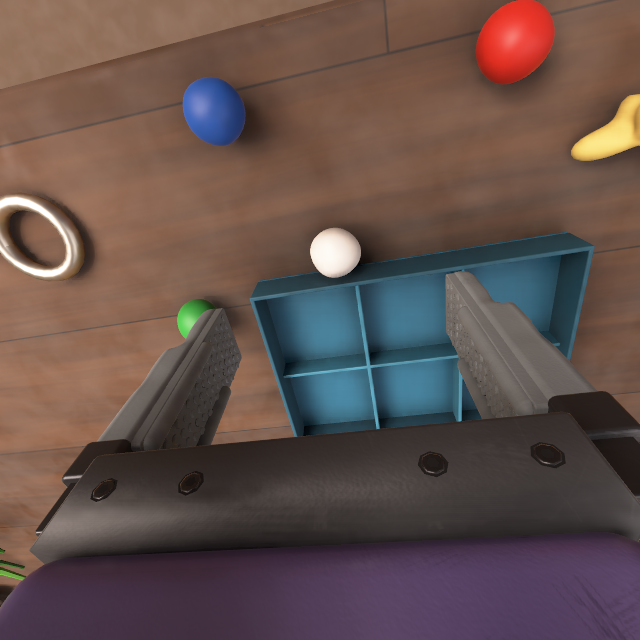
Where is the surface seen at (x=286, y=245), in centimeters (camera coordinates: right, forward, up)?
(-2.4, 25.1, 5.4)

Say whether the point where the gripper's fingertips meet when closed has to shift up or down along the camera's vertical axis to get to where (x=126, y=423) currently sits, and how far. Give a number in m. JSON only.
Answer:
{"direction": "down", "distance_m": 0.029}

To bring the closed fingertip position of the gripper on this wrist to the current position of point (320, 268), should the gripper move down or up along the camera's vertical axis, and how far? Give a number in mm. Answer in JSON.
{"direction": "up", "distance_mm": 34}

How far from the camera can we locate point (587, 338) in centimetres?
27.8

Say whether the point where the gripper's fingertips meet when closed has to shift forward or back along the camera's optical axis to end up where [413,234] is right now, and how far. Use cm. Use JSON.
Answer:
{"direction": "forward", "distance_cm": 8.9}

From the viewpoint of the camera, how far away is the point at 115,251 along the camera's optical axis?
0.260m

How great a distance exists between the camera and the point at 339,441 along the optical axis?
0.213 ft

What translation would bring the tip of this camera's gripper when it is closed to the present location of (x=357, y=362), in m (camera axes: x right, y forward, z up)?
(0.024, 0.128, -0.035)

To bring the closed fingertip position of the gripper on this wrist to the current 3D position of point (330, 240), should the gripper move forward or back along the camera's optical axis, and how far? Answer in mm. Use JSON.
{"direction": "forward", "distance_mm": 65}

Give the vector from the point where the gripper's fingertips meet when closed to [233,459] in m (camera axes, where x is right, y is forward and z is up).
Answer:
(-0.023, -0.087, -0.027)

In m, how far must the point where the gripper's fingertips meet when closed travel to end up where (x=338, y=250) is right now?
0.077

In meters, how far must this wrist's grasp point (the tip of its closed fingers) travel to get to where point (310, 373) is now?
0.137

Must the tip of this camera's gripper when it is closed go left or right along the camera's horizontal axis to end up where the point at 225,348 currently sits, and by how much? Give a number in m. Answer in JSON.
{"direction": "left", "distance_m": 0.047}

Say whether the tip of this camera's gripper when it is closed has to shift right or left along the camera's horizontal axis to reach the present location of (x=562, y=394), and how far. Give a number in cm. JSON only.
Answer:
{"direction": "right", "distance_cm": 4.7}

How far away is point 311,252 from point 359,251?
0.105ft

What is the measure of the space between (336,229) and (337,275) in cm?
3.0

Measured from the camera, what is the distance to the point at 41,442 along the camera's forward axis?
378mm

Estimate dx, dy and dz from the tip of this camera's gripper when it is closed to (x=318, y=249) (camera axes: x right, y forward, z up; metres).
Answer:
(-0.008, 0.070, 0.045)

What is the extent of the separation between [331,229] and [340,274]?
3.0 centimetres

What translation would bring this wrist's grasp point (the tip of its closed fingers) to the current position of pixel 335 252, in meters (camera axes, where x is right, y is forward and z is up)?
(0.003, 0.064, 0.042)
